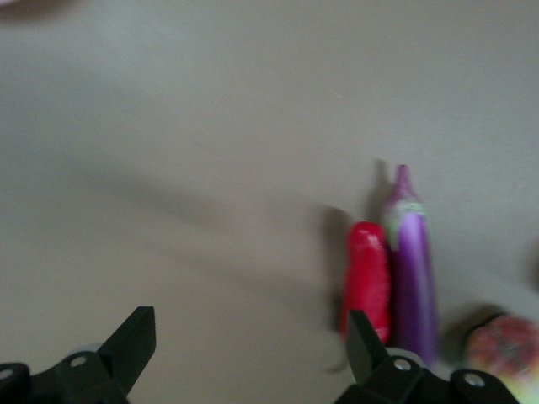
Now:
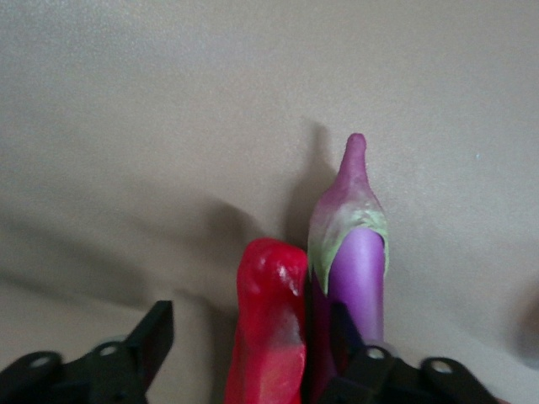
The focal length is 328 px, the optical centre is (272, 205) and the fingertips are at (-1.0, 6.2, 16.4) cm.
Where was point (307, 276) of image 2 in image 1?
[383, 240]
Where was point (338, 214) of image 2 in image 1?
[396, 206]
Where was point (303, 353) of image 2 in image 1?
[389, 282]
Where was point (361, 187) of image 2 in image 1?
[408, 191]
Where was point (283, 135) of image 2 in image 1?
[362, 168]
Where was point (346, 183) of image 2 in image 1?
[399, 190]
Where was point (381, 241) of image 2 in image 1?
[422, 218]
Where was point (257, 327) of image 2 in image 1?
[360, 265]
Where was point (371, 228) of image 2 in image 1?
[416, 212]
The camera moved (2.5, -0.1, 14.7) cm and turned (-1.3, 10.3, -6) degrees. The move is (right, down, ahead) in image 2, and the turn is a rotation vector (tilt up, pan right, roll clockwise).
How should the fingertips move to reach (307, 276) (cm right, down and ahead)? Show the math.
Same point in image 1: (383, 240)
Lens distortion: small
Corrected for the turn = (383, 240) rotated by (1.3, -10.3, 6) degrees = (317, 239)
Shift in y = 239 - 276 = -37 px
Pixels from centre = 239 - 205 = 34 px
Depth = (focal length * move down - pixels from centre * move ahead) / shift = (328 * (-0.1) - 34 * 14.7) / (-37) = (-32.8 - 499.8) / (-37) = -532.6 / (-37) = 14.4 cm
Right of the camera = (x - centre x) * depth / focal length = (307 - 272) * 14.4 / 328 = 1.5 cm
Down from the camera = (y - centre y) * depth / focal length = (276 - 205) * 14.4 / 328 = 3.1 cm
Offset = (right, down, depth) - fingertips = (1.5, 3.1, 14.4) - (-1.0, 6.2, 16.4) = (2.5, -3.1, -2.0) cm
Between the fingers? no
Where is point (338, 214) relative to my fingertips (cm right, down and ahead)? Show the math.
Same point in image 1: (396, 206)
Lens distortion: small
Corrected for the turn = (396, 206) rotated by (1.3, -10.3, 6) degrees = (332, 208)
Shift in x = 332 - 338 = -6 px, too small to triangulate
Depth by eye ~ 14.6 cm
Right of the camera = (x - centre x) * depth / focal length = (338 - 272) * 14.6 / 328 = 2.9 cm
Down from the camera = (y - centre y) * depth / focal length = (214 - 205) * 14.6 / 328 = 0.4 cm
Offset = (right, down, depth) - fingertips = (2.9, 0.4, 14.6) - (-1.0, 6.2, 16.4) = (3.9, -5.8, -1.8) cm
Between the fingers? no
